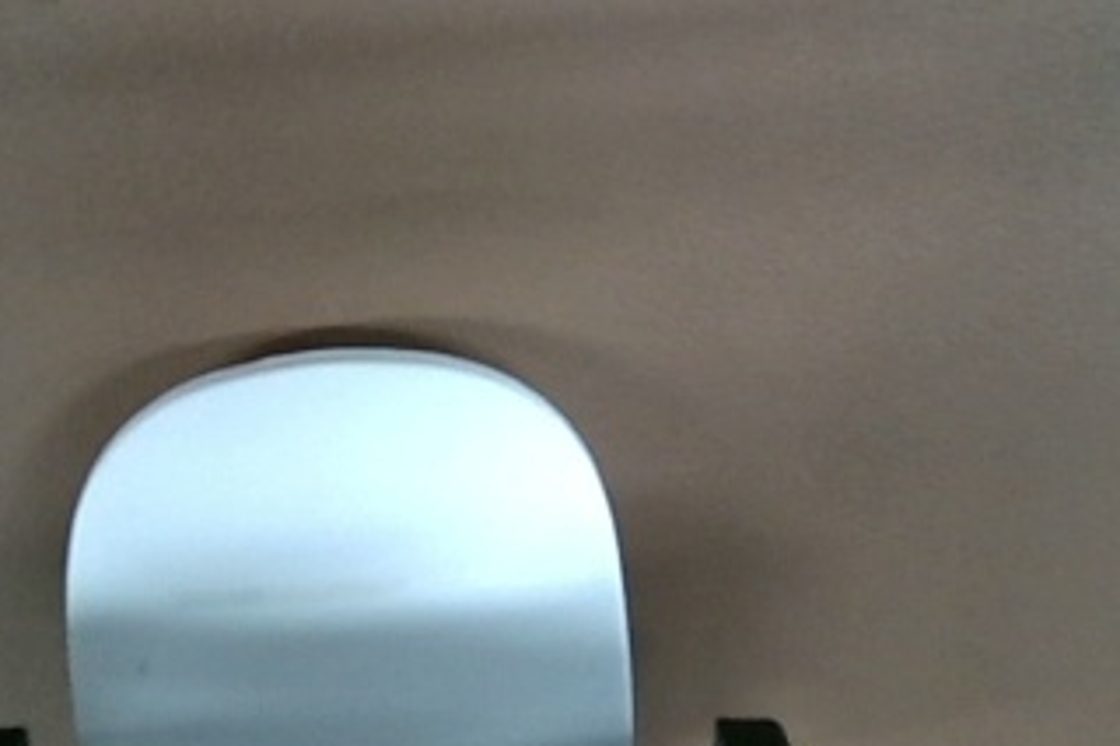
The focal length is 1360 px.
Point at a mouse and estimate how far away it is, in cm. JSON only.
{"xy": [348, 628], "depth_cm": 14.3}
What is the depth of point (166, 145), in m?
0.13
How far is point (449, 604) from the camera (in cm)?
14.4
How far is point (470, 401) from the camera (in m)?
0.14
